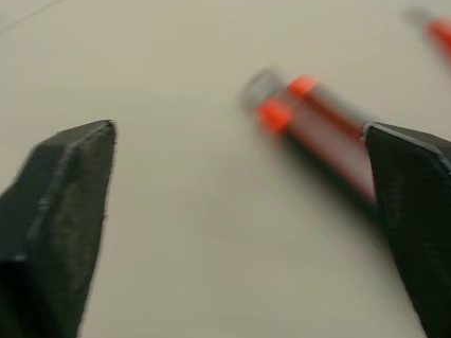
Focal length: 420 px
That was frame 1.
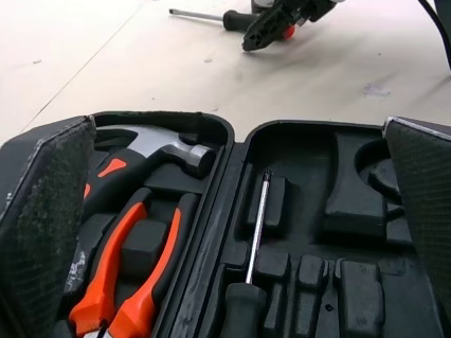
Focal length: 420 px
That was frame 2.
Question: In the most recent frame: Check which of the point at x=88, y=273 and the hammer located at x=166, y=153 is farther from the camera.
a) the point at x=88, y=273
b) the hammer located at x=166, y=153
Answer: b)

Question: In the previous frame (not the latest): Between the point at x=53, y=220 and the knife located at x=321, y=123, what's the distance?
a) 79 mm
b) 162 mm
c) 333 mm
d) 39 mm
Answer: b)

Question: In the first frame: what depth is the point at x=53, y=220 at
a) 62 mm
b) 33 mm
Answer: a)

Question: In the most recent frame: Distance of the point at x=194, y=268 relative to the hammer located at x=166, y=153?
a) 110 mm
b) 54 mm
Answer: a)

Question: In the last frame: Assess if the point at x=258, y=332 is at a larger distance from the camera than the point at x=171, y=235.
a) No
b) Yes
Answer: a)

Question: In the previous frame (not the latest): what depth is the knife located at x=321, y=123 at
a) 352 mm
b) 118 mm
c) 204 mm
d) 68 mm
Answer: c)

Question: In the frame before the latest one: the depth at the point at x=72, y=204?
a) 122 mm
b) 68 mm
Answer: b)

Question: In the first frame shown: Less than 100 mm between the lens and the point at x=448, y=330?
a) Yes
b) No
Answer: a)

